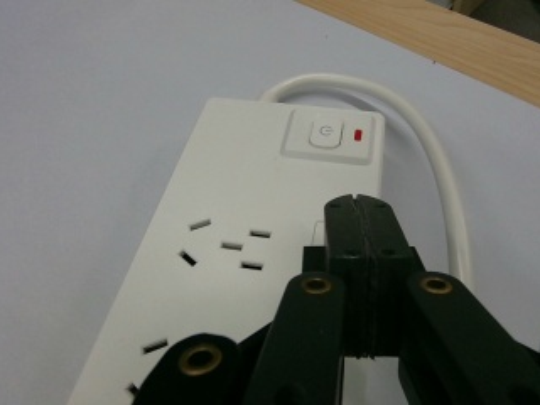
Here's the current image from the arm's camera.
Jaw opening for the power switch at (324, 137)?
1.4 cm
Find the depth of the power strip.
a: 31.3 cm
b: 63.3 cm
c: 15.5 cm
c
